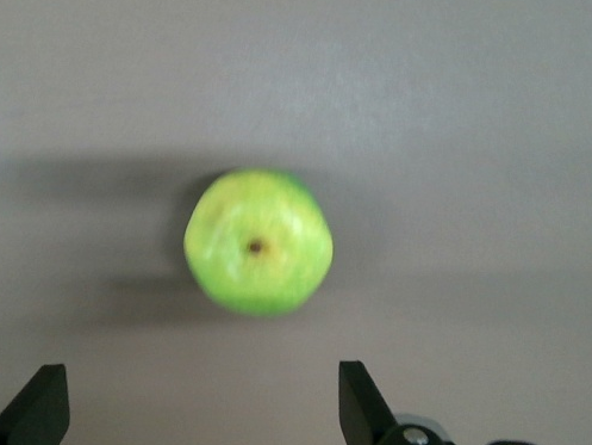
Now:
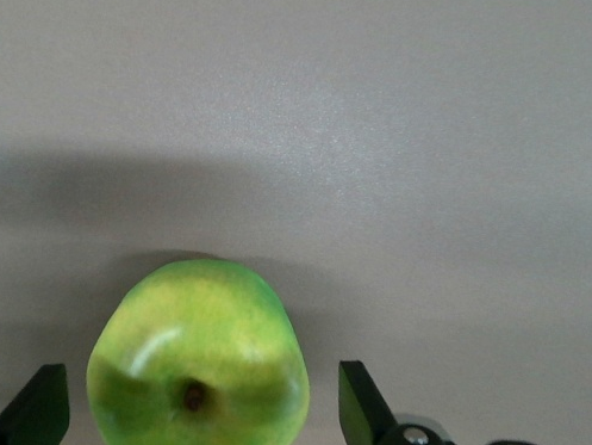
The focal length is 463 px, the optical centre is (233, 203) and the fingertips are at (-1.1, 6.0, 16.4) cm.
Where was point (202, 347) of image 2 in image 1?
[257, 212]
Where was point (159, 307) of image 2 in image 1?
[228, 189]
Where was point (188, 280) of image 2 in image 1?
[245, 173]
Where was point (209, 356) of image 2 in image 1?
[262, 217]
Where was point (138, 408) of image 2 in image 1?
[223, 252]
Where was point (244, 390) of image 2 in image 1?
[287, 238]
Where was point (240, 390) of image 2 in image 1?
[284, 238]
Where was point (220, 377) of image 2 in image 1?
[271, 230]
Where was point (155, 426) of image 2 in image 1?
[234, 263]
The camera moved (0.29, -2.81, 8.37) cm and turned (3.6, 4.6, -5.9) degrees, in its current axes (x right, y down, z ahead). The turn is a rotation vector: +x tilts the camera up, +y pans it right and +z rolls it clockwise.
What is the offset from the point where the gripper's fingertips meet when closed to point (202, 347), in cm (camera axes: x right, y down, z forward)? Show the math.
Same point in image 1: (257, 212)
Lens distortion: small
Without the rotation = (257, 212) rotated by (-3.6, -4.6, 5.9) degrees = (217, 242)
Parallax in y = 242 - 347 = -105 px
Pixels from centre = 242 - 203 = 39 px
Depth = (focal length * move down - pixels from centre * move ahead) / parallax = (463 * (-2.81) - 39 * 8.37) / (-105) = (-1301.03 - 326.43) / (-105) = -1627.46 / (-105) = 15.5 cm
Right of the camera = (x - centre x) * depth / focal length = (202 - 233) * 15.5 / 463 = -1.0 cm
Down from the camera = (y - centre y) * depth / focal length = (347 - 203) * 15.5 / 463 = 4.8 cm
From the fingertips = (right, down, depth) - fingertips = (-1.0, 4.8, 15.5) - (-1.1, 6.0, 16.4) = (0.1, -1.2, -0.9) cm
Between the fingers? maybe
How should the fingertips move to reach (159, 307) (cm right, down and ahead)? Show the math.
Same point in image 1: (228, 189)
Lens distortion: small
Without the rotation = (228, 189) rotated by (-3.6, -4.6, 5.9) degrees = (191, 216)
Parallax in y = 216 - 307 = -91 px
Pixels from centre = 216 - 203 = 13 px
Depth = (focal length * move down - pixels from centre * move ahead) / parallax = (463 * (-2.81) - 13 * 8.37) / (-91) = (-1301.03 - 108.81) / (-91) = -1409.84 / (-91) = 15.5 cm
Right of the camera = (x - centre x) * depth / focal length = (159 - 233) * 15.5 / 463 = -2.5 cm
Down from the camera = (y - centre y) * depth / focal length = (307 - 203) * 15.5 / 463 = 3.5 cm
From the fingertips = (right, down, depth) - fingertips = (-2.5, 3.5, 15.5) - (-1.1, 6.0, 16.4) = (-1.4, -2.5, -0.9) cm
Between the fingers? no
